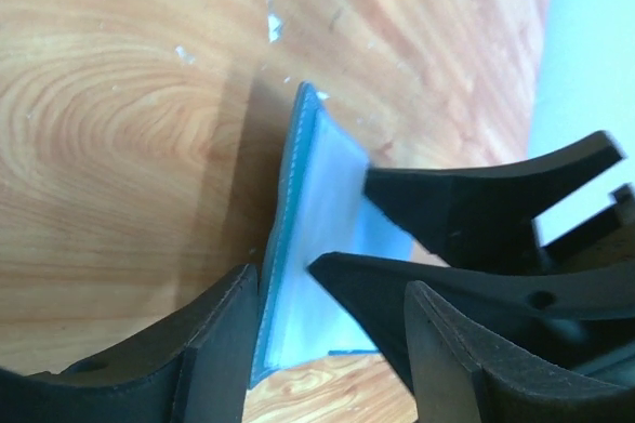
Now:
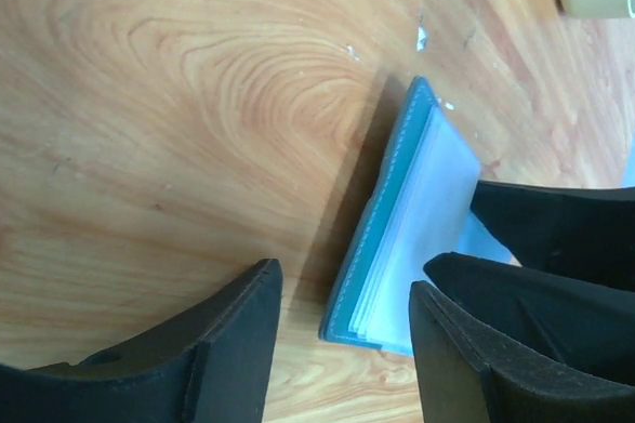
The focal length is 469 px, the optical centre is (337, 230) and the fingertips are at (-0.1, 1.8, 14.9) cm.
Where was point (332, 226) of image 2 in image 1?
[205, 251]
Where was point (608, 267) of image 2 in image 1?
[507, 241]
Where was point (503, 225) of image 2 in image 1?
[401, 210]
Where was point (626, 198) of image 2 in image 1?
[514, 174]
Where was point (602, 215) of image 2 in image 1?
[492, 192]
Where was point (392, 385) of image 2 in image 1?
[299, 393]
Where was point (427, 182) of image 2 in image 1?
[317, 184]
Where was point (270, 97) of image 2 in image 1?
[76, 122]
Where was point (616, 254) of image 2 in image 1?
[510, 229]
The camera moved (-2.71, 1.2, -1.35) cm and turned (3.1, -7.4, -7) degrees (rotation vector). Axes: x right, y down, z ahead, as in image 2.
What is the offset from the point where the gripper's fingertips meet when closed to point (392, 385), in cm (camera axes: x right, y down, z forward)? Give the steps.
In image 1: (299, 393)
Lens distortion: small
With the camera's turn undone = (299, 393) rotated by (-3.1, 7.4, 7) degrees = (338, 419)
Shift in x = 338 - 392 = -54 px
Pixels from centre = 338 - 337 = 1 px
Depth = (focal length × move right - pixels from centre × move ahead) / shift = (469 × (-2.71) - 1 × (-1.35)) / (-54) = (-1270.99 - (-1.35)) / (-54) = -1269.64 / (-54) = 23.5 cm
Right of the camera = (x - centre x) × depth / focal length = (392 - 337) × 23.5 / 469 = 2.8 cm
Down from the camera = (y - centre y) × depth / focal length = (385 - 230) × 23.5 / 469 = 7.8 cm
Offset = (right, down, depth) - fingertips = (2.8, 7.8, 23.5) - (-0.1, 1.8, 14.9) = (2.9, 6.0, 8.6) cm
Would the fingertips close on that exact spot? no
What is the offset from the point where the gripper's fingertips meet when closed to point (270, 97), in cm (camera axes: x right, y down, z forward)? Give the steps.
In image 1: (76, 122)
Lens distortion: small
With the camera's turn undone = (76, 122) rotated by (-3.1, 7.4, 7) degrees = (165, 129)
Shift in x = 165 - 270 = -105 px
Pixels from centre = 165 - 337 = -172 px
Depth = (focal length × move right - pixels from centre × move ahead) / shift = (469 × (-2.71) - (-172) × (-1.35)) / (-105) = (-1270.99 - 232.2) / (-105) = -1503.19 / (-105) = 14.3 cm
Right of the camera = (x - centre x) × depth / focal length = (270 - 337) × 14.3 / 469 = -2.0 cm
Down from the camera = (y - centre y) × depth / focal length = (97 - 230) × 14.3 / 469 = -4.1 cm
Offset = (right, down, depth) - fingertips = (-2.0, -4.1, 14.3) - (-0.1, 1.8, 14.9) = (-1.9, -5.9, -0.6) cm
Would the fingertips close on that exact spot? no
